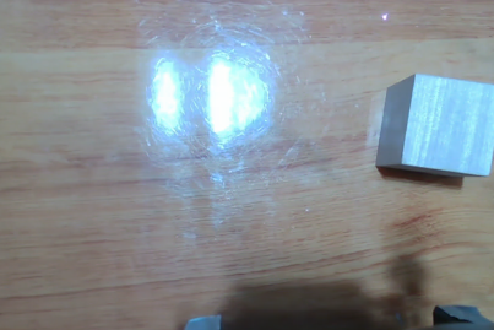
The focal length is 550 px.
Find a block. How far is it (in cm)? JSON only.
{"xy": [441, 111], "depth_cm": 36.7}
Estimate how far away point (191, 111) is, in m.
0.425
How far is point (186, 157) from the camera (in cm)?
42.6
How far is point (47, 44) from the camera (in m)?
0.424
